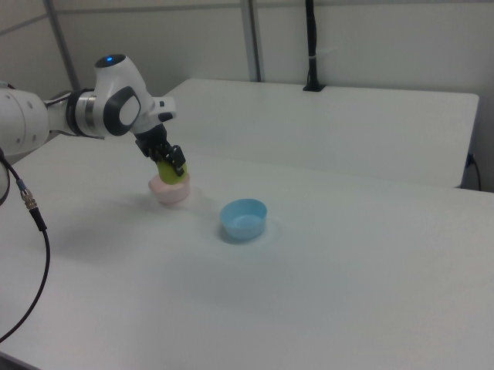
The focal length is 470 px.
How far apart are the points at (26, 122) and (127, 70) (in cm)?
30.4
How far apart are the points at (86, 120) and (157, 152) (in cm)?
23.2
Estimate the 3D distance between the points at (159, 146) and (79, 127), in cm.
21.9
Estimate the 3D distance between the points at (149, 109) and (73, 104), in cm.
16.8
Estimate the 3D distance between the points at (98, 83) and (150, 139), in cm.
19.4
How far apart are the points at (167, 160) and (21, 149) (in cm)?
44.5
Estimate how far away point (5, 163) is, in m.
0.681
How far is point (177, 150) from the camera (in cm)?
116.8
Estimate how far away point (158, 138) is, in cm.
114.7
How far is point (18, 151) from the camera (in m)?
0.788
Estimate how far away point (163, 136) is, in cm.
115.7
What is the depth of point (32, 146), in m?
0.803
